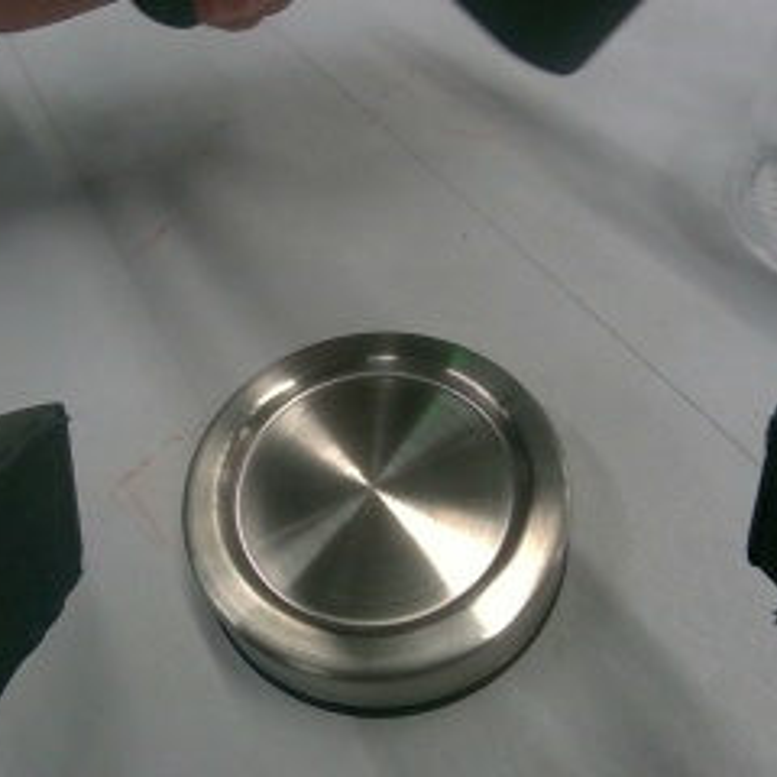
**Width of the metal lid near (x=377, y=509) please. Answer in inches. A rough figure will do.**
I'd say 3 inches.

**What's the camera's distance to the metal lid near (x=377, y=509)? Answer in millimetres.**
Depth: 128 millimetres.

